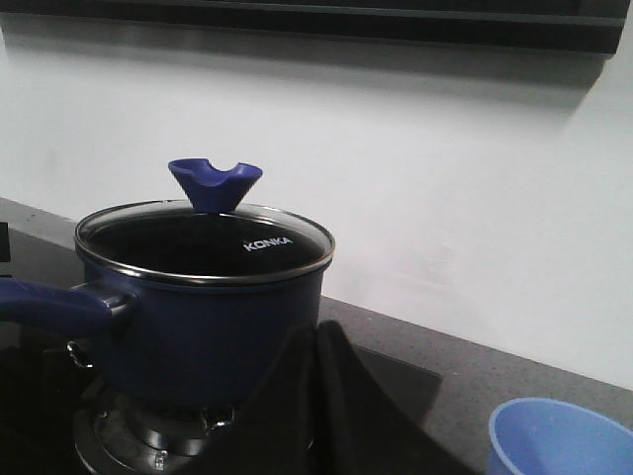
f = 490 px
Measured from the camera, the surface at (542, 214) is 48.0 cm away.
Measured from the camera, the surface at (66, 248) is 63.5 cm away.
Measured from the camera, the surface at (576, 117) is 45.1 cm away.
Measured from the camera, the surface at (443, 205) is 51.8 cm away.
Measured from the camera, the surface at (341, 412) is 7.5 cm away.
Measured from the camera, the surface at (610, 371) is 49.1 cm away.
